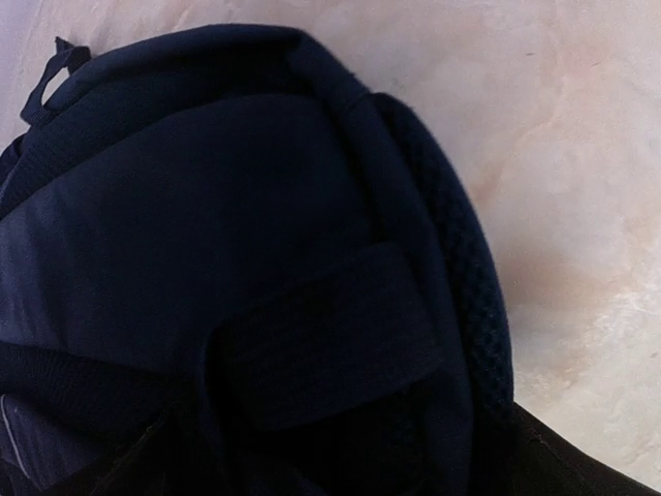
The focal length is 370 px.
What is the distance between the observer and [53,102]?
16.1 cm

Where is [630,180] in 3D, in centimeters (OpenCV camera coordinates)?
(9.7, -2.2, 8.9)

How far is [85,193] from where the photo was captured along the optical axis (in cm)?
15.0

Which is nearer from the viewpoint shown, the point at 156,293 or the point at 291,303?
the point at 291,303

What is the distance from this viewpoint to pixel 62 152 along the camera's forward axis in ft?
0.504

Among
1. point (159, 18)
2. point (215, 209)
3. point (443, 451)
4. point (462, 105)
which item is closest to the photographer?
point (443, 451)

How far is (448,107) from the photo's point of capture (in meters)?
0.112

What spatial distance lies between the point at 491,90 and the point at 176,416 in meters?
0.139

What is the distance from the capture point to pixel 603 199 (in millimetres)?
95

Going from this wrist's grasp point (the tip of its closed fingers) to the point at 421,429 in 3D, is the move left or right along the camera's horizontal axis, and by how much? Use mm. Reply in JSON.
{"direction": "right", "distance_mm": 23}

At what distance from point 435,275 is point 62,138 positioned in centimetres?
19.3

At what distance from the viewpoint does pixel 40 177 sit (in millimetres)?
158

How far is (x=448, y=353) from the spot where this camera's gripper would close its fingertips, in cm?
3.8

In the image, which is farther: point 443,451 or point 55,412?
point 55,412

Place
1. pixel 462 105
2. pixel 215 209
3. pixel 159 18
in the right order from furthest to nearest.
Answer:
1. pixel 159 18
2. pixel 215 209
3. pixel 462 105

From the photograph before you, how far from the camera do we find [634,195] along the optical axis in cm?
8.9

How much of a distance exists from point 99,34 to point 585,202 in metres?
0.300

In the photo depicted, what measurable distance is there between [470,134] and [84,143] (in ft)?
0.580

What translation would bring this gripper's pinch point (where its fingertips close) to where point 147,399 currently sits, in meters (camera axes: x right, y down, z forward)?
(-0.080, 0.014, 0.039)

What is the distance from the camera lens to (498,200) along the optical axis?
11.1 centimetres

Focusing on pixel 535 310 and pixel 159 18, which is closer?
pixel 535 310

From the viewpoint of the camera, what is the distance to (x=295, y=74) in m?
0.123

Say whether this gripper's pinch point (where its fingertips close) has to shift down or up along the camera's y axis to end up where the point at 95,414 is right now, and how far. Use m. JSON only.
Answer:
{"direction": "down", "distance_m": 0.029}

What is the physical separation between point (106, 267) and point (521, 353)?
176mm

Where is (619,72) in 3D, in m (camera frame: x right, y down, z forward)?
(0.094, -0.057, 0.083)

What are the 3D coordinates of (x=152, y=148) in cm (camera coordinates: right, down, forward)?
(-7.6, -4.3, 13.8)

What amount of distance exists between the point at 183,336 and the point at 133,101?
0.108 metres
